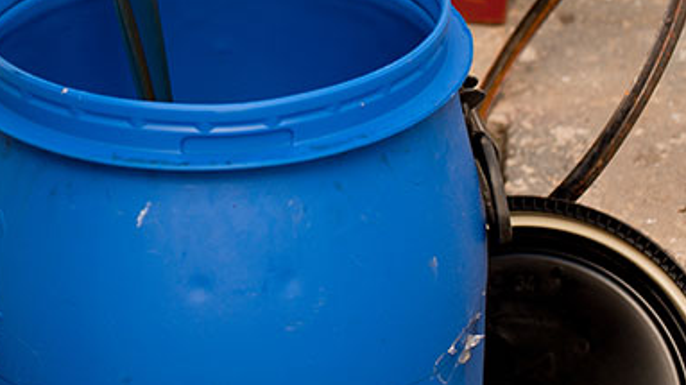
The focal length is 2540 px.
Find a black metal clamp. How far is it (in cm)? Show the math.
Location: (486, 165)
Opposite edges: (468, 77), (504, 244)
Span in pixels = √((504 - 468)² + (244 - 77)²) = 171 px
Physical span ≈ 12.9 cm
Distance from the camera = focal length × physical span / span in pixels = 2540 × 12.9 / 171 = 191.6 cm
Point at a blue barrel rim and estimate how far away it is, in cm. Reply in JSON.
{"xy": [210, 124], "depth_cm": 176.6}
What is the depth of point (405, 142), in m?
1.827
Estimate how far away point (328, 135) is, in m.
1.778
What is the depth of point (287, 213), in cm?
178.9
